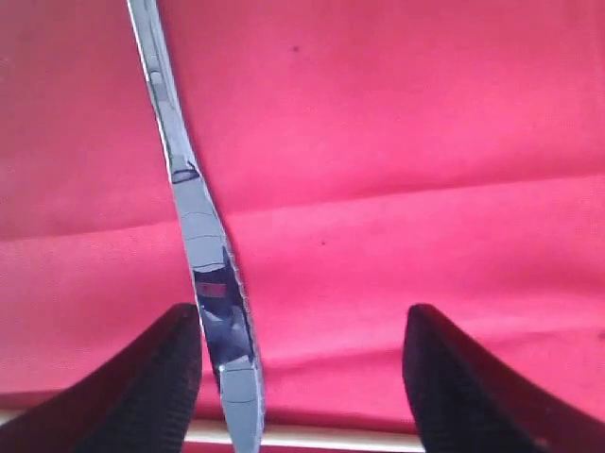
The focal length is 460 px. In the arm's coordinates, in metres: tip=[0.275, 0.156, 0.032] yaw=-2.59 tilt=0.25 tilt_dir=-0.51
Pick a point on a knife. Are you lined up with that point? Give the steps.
Knife: at (225, 320)
Spot straight below the gripper: (317, 288)
Offset right in the image: about -0.032 m
Offset up in the image: about -0.012 m
Image right, in the arm's axes = (cos(yaw), sin(yaw)) = (cos(-2.59), sin(-2.59)) = (-0.852, -0.524)
Image up, in the arm's axes = (-sin(yaw), cos(yaw)) = (0.524, -0.852)
Move = offset right * image right + offset up * image up = -0.032 * (-0.852, -0.524) + (-0.012) * (0.524, -0.852) = (0.021, 0.027) m
Goal = tip + move = (0.275, 0.156) + (0.021, 0.027) = (0.296, 0.183) m
Distance to move = sqrt(0.021^2 + 0.027^2) = 0.034 m
Lined up (within 0.02 m)? 0.034 >= 0.02, so no
